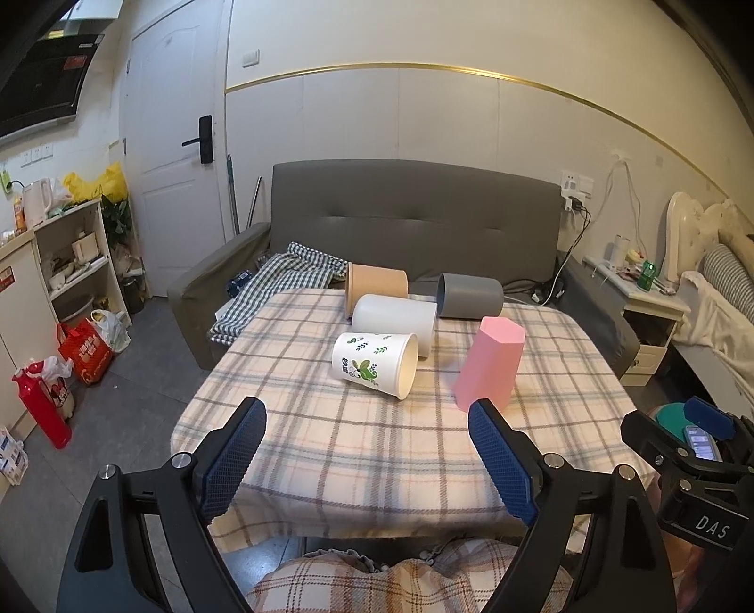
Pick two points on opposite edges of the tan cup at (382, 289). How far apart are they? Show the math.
Actual span ≈ 9.1 cm
Edge pixels: (346, 289), (408, 289)
Span in pixels = 408 − 346 = 62 px
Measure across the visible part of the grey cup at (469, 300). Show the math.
Actual span ≈ 7.0 cm
Edge pixels: (467, 320), (472, 276)
Span in pixels = √((472 − 467)² + (320 − 276)²) = 44 px
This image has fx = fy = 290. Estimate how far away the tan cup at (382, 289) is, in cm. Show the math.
Depth = focal length × actual span ÷ span in pixels = 290 × 9.1 ÷ 62 = 42.6 cm
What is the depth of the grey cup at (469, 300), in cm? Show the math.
Depth = focal length × actual span ÷ span in pixels = 290 × 7.0 ÷ 44 = 46.1 cm
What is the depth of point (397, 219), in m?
1.02
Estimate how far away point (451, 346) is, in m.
0.40
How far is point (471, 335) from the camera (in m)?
0.42
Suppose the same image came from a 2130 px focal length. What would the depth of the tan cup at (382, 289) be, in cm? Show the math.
Depth = focal length × actual span ÷ span in pixels = 2130 × 9.1 ÷ 62 = 312.6 cm
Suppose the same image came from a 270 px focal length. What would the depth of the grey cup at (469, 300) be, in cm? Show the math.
Depth = focal length × actual span ÷ span in pixels = 270 × 7.0 ÷ 44 = 43.0 cm
